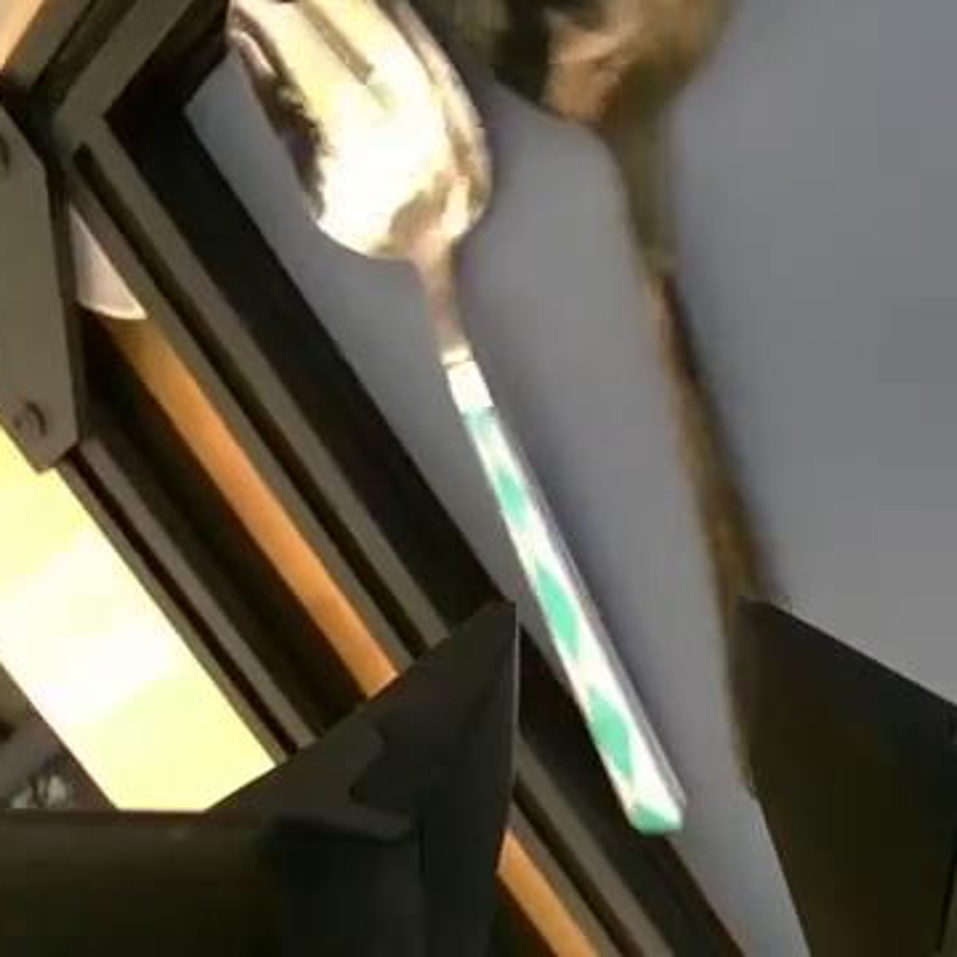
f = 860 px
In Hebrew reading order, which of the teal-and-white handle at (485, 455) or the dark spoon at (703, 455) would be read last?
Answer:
the teal-and-white handle
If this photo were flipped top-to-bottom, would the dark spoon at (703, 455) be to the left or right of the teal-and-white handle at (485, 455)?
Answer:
right
